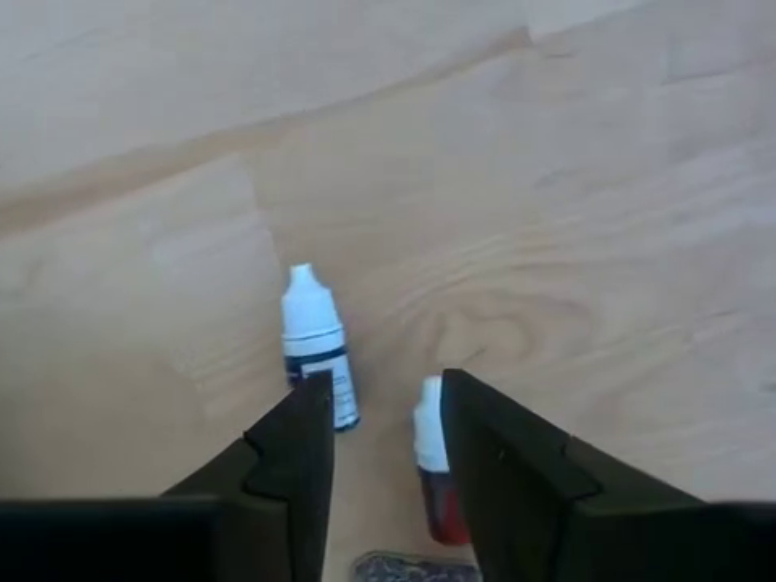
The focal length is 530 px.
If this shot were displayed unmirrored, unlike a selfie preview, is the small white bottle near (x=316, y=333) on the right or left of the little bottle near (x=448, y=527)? left
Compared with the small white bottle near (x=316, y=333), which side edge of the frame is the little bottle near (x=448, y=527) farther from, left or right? left
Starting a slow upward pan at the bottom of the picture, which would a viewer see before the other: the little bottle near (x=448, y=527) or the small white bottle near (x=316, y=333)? the little bottle
